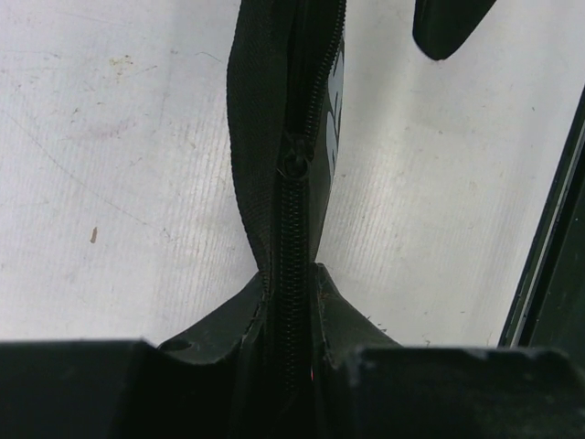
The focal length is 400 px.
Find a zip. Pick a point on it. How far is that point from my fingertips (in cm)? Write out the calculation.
Where the fingertips would meet: pixel (295, 269), depth: about 14.9 cm
Zip: pixel (291, 331), depth: about 10.3 cm
Ahead = object depth - fingertip depth = 10.3 - 14.9 = -4.6 cm
Right of the fingertips: about 0.0 cm
Down from the fingertips: about 1.1 cm
Total distance = sqrt(ahead^2 + right^2 + down^2) = sqrt((-4.6)^2 + 0.0^2 + 1.1^2) = 4.7 cm
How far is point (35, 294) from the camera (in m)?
0.297
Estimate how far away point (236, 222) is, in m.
0.305
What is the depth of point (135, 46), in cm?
27.7
